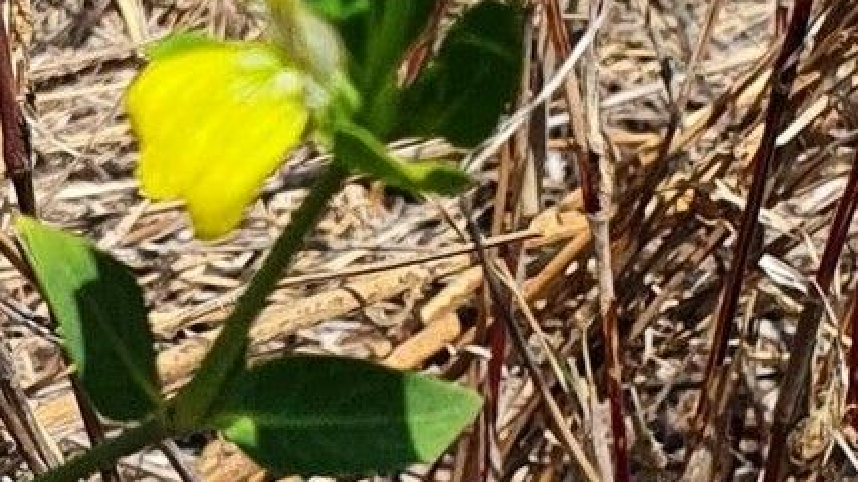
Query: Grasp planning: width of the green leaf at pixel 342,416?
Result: about 0.8 cm
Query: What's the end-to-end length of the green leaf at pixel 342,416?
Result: about 1.8 cm
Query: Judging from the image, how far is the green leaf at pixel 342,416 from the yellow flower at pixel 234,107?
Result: about 3.3 cm
